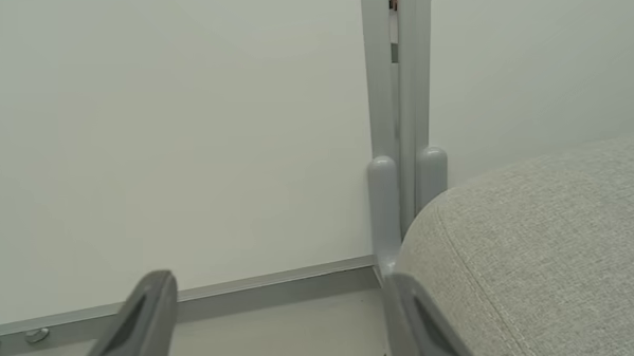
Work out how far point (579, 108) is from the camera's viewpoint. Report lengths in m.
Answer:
0.69
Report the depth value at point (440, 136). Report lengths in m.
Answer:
0.68
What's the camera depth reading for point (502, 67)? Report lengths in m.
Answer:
0.66
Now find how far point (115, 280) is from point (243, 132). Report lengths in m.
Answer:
0.28
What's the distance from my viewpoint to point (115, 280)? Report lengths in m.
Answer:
0.69
